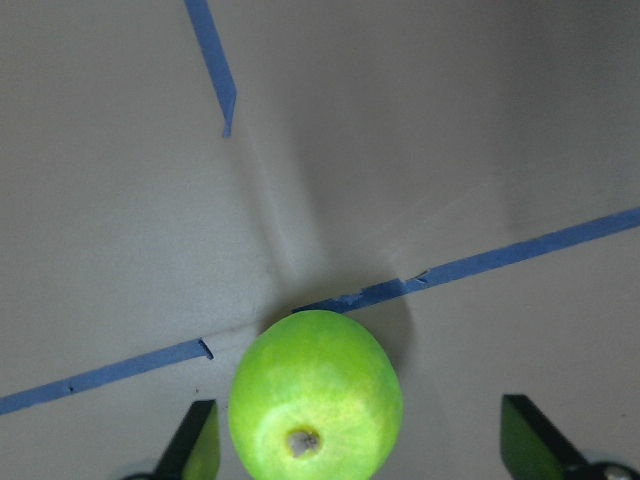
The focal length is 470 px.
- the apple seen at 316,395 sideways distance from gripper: 1.4 centimeters left
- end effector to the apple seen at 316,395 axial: 2.7 centimeters
